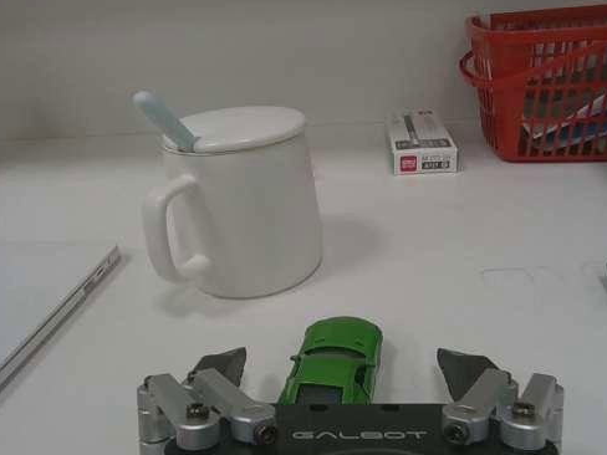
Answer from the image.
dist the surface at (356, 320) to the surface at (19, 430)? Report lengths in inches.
6.3 in
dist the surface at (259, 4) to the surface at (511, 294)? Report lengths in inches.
17.9 in
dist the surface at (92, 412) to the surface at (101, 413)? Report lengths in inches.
0.2 in
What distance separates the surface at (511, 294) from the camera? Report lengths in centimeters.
26.9 cm
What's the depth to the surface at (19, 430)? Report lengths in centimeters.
21.6 cm
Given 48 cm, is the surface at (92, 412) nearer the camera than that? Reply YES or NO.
YES
